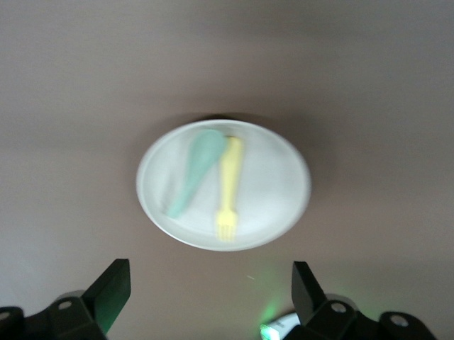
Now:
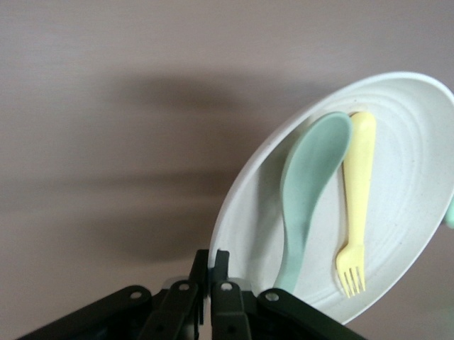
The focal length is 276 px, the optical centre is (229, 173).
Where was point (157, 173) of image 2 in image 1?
out of view
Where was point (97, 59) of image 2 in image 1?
out of view
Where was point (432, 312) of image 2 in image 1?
out of view
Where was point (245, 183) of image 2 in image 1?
moved
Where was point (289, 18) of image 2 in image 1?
out of view
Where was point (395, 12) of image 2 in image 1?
out of view
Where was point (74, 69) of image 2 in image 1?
out of view
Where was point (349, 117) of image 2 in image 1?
moved
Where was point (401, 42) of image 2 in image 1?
out of view
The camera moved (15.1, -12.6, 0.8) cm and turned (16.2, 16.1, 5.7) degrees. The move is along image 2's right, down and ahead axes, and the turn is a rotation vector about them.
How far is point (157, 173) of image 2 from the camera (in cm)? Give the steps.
In image 1: out of view, so can't triangulate
Depth: about 28.0 cm
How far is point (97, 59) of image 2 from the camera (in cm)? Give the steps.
In image 1: out of view, so can't triangulate
Depth: about 23.2 cm
